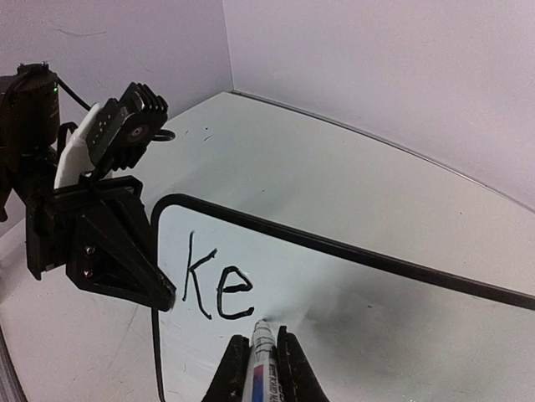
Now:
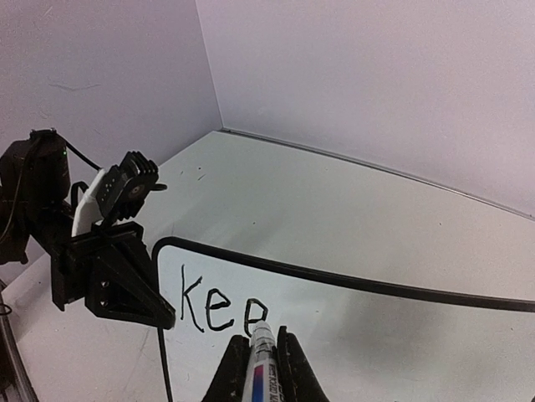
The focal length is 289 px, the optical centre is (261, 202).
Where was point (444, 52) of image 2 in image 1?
[482, 35]
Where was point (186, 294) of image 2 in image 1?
[193, 270]
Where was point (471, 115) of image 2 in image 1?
[502, 105]
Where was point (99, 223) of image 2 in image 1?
[89, 174]
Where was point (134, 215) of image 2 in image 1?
[132, 166]
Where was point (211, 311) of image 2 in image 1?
[223, 295]
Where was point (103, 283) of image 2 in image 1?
[87, 248]
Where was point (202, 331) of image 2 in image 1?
[209, 317]
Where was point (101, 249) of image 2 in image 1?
[88, 205]
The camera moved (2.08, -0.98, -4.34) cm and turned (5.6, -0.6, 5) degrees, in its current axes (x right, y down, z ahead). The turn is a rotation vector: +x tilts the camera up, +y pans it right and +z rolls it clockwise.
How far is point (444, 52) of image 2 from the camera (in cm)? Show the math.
Match in image 1: (482, 35)
Lens distortion: too large to triangulate
Depth by eye ~ 37.6 cm
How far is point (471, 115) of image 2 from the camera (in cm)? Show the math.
Match in image 1: (502, 105)
Lens distortion: too large to triangulate
Depth by eye ~ 40.4 cm
